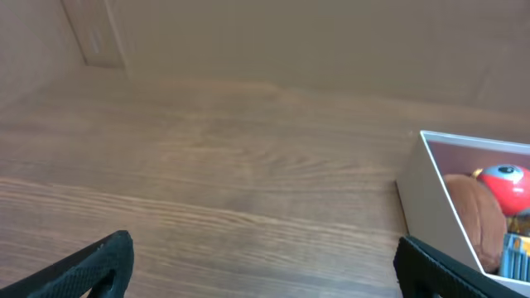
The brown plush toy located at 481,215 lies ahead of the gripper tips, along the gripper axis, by 131 millimeters.
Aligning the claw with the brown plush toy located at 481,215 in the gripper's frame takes 206 millimeters to the right and 96 millimeters down.
